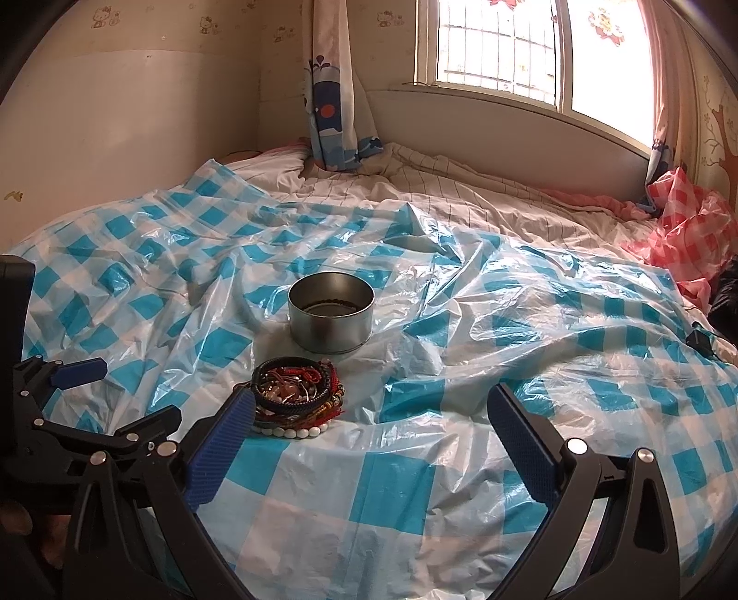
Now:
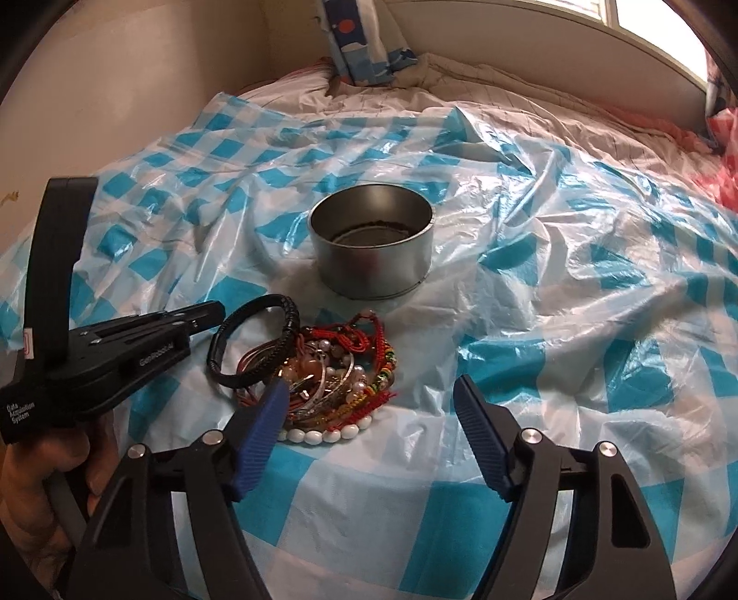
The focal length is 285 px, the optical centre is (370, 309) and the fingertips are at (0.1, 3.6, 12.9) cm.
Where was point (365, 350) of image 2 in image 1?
[323, 384]
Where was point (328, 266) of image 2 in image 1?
[298, 328]
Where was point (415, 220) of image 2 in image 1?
[361, 301]
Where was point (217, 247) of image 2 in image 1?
[213, 305]
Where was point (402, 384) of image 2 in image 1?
[347, 406]
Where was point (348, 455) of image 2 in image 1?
[313, 442]
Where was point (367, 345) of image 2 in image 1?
[324, 380]
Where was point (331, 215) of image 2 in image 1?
[303, 293]
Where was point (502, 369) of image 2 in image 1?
[413, 397]
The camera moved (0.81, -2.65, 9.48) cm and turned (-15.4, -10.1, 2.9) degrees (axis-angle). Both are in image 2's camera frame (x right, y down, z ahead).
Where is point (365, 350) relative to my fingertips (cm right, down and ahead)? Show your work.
Same point in image 1: (323, 384)
Lens distortion: small
Corrected for the turn = (323, 384) rotated by (15.4, 10.1, -2.9) degrees = (376, 306)
Disparity in y = 306 - 350 = -44 px
Pixels from centre = 306 - 309 = -3 px
Depth = (focal length * move down - pixels from centre * move ahead) / disparity = (285 * (-2.65) - (-3) * 9.48) / (-44) = (-755.25 - (-28.44)) / (-44) = -726.81 / (-44) = 16.5 cm
Right of the camera = (x - centre x) * depth / focal length = (365 - 370) * 16.5 / 285 = -0.3 cm
Down from the camera = (y - centre y) * depth / focal length = (350 - 309) * 16.5 / 285 = 2.4 cm
Offset = (right, down, depth) - fingertips = (-0.3, 2.4, 16.5) - (0.1, 3.6, 12.9) = (-0.4, -1.2, 3.6) cm
Would closing now pinch that exact spot? no
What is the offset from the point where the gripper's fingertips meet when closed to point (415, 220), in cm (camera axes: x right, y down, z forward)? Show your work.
Same point in image 1: (361, 301)
Lens distortion: small
Corrected for the turn = (361, 301) rotated by (15.4, 10.1, -2.9) degrees = (410, 220)
Disparity in x = 410 - 415 = -5 px, too small to triangulate
Depth: about 23.6 cm
Right of the camera: about 3.9 cm
Down from the camera: about -7.7 cm
Offset = (right, down, depth) - fingertips = (3.9, -7.7, 23.6) - (0.1, 3.6, 12.9) = (3.8, -11.3, 10.7) cm
Would closing now pinch that exact spot? no
